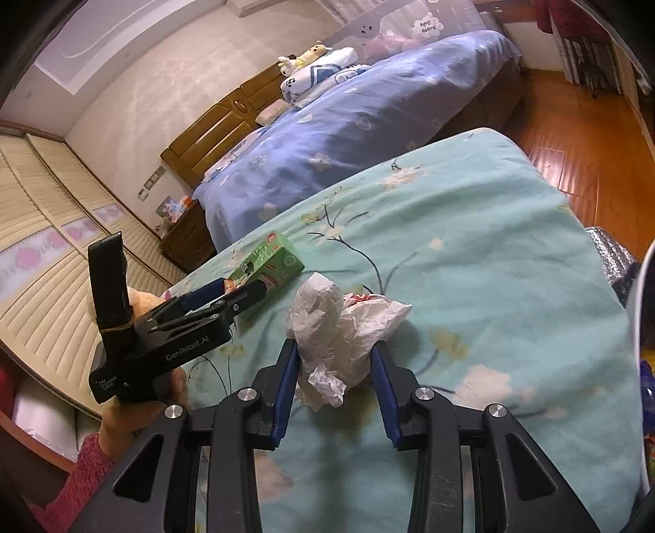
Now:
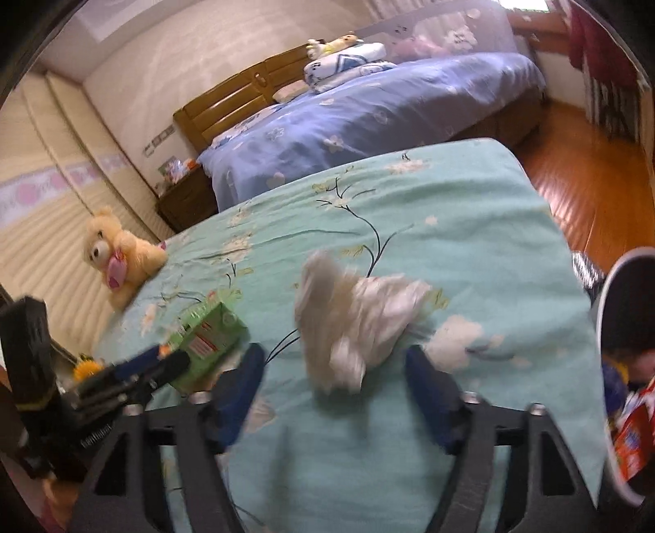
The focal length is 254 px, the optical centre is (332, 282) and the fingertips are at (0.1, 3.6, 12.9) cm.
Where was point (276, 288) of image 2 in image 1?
[278, 342]
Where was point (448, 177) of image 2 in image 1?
[447, 184]
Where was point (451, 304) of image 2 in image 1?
[472, 351]
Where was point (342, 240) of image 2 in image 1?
[339, 281]
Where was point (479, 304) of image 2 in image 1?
[504, 347]
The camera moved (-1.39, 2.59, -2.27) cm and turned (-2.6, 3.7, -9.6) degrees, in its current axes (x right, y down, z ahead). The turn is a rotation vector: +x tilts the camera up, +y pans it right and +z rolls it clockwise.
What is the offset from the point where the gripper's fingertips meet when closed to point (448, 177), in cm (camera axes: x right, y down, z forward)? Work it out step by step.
Same point in image 1: (447, 184)
Lens distortion: too large to triangulate
Estimated depth ≈ 20.3 cm
Right of the camera ≈ 10.6 cm
Down from the camera ≈ -9.7 cm
From the fingertips = (right, down, depth) − fingertips = (10.6, -9.7, 20.3) − (0.1, 3.6, 12.9) = (10.5, -13.3, 7.4) cm
Between the fingers? no
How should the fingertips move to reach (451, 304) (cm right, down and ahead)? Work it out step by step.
Same point in image 1: (472, 351)
Lens distortion: too large to triangulate
Estimated depth ≈ 13.2 cm
Right of the camera ≈ 6.7 cm
Down from the camera ≈ 1.2 cm
From the fingertips = (right, down, depth) − fingertips = (6.7, 1.2, 13.2) − (0.1, 3.6, 12.9) = (6.6, -2.4, 0.3) cm
Between the fingers? no
